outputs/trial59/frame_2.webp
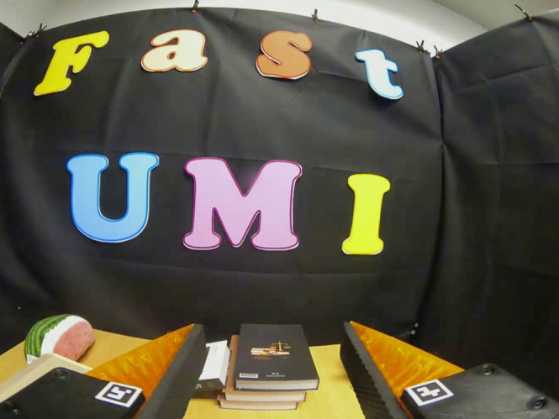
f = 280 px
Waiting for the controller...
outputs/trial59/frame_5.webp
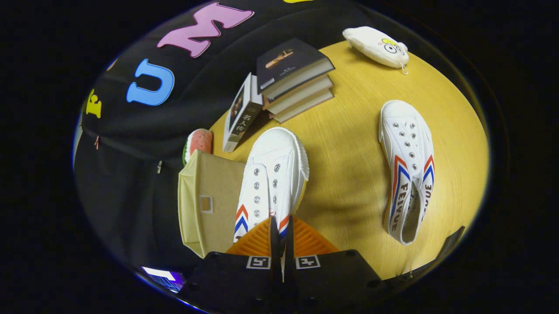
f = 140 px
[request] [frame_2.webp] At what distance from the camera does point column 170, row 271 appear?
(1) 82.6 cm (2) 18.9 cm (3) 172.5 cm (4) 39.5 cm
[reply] 1
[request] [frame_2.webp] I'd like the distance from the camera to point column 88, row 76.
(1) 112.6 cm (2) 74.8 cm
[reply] 2
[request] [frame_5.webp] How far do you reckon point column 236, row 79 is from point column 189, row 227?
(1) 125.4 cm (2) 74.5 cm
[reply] 2
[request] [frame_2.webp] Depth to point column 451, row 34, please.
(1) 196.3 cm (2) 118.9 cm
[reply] 2
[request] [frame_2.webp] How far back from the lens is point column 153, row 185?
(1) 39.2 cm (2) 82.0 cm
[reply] 2
